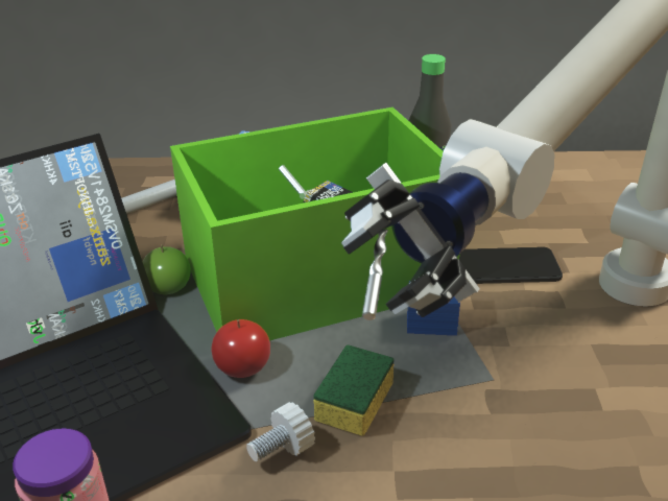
I'd like the distance from the camera to the jar @ (58, 469). Measure in centimeters.
approximately 59.3 centimetres
How far away does the phone @ (510, 265) sit from the point where this was shot, in centimeters?
approximately 102.0 centimetres
Out of the surface at (636, 443) and the surface at (635, 266), which is closer in?
the surface at (636, 443)
